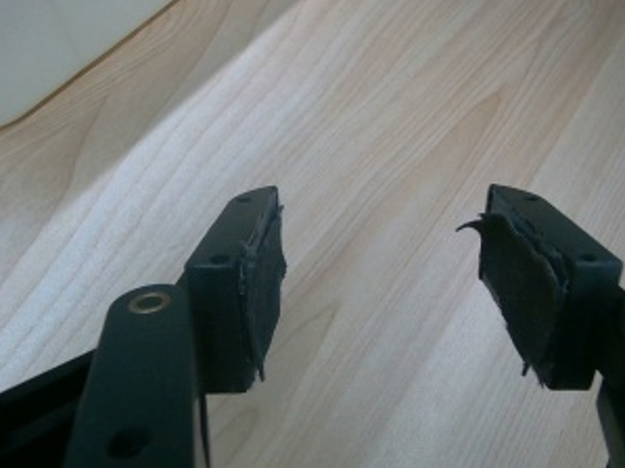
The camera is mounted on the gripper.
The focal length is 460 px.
distance camera the point at (x=182, y=322)
I need it in mm.
In camera coordinates, the point at (x=182, y=322) has a depth of 71 mm.

closer to camera: the point at (x=371, y=182) or the point at (x=475, y=17)?
Weighing the point at (x=371, y=182) against the point at (x=475, y=17) for camera distance, the nearer is the point at (x=371, y=182).

From the camera's point of view, is the point at (x=456, y=433) more than 330 mm away? (Y/N)
N

depth from camera for the point at (x=159, y=21)
I need it in mm.
The estimated depth of the point at (x=159, y=21) from the camera is 222 mm.

Distance of the point at (x=341, y=74) from the lens in mm?
Seen from the camera, the point at (x=341, y=74) lies at a depth of 223 mm.

Can you measure the point at (x=341, y=74) to the point at (x=456, y=433) in mm?
Between the point at (x=341, y=74) and the point at (x=456, y=433), the distance is 170 mm.

Tell me how far into the scene the point at (x=492, y=76) sits, measured from the camera. I need it in mm.
The camera sees the point at (x=492, y=76) at a depth of 233 mm.

